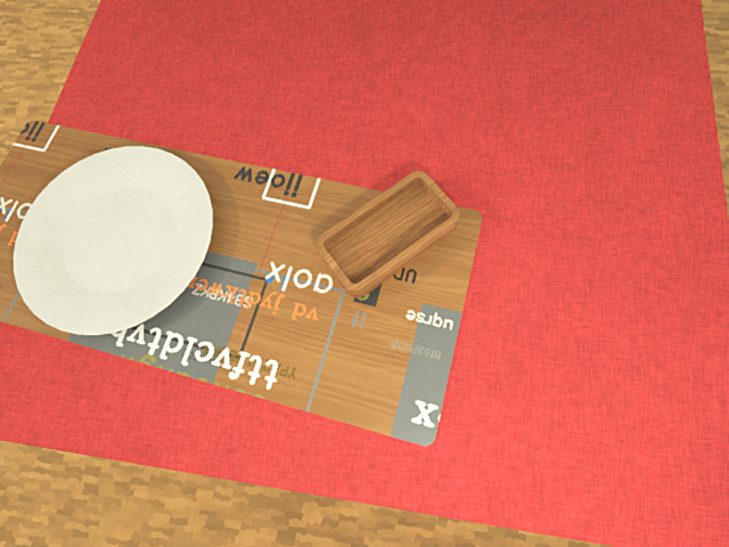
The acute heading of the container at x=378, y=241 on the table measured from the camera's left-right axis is 36°.
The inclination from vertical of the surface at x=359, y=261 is 90°.
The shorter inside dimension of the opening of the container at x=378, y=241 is 2.3 inches.
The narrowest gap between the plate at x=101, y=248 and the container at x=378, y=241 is 4.6 inches.
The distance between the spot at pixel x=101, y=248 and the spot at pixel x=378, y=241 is 12.1 inches.
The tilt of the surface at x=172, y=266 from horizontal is 16°.
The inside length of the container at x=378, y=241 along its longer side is 5.0 inches.
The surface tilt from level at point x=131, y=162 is 10°.
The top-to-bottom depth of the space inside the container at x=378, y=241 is 0.7 inches.
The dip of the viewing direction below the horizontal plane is 70°.
